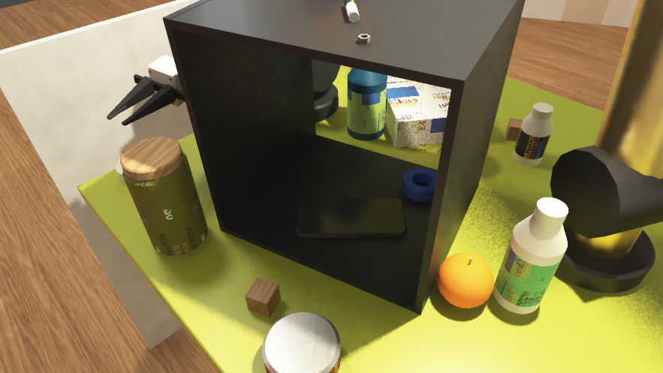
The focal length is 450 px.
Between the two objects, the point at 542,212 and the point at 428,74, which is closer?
the point at 428,74

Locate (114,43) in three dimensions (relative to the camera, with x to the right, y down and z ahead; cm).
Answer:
(-45.2, -29.8, 93.0)

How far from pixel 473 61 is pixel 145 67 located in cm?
84.8

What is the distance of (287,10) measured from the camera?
0.458 metres

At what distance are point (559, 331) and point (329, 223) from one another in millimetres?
315

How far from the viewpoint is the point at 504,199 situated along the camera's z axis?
27.25 inches

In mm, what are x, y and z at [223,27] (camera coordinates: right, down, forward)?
(-104, -153, 429)

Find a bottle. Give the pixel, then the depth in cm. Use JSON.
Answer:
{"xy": [534, 135], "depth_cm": 71.3}

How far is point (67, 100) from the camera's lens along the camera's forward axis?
918 mm

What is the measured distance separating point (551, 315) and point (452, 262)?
13.7cm

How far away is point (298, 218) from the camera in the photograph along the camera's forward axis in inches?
25.50

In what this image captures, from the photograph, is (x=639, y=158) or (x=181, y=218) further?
(x=181, y=218)

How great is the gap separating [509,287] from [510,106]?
19.25 inches

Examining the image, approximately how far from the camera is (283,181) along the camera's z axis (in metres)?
0.723

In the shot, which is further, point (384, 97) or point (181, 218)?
point (384, 97)

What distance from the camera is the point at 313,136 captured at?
2.674 feet

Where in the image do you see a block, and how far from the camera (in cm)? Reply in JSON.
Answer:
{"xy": [513, 129], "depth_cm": 79.1}

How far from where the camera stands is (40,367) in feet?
4.637

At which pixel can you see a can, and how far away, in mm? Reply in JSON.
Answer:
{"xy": [302, 347], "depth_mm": 476}

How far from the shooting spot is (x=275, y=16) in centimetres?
44.7
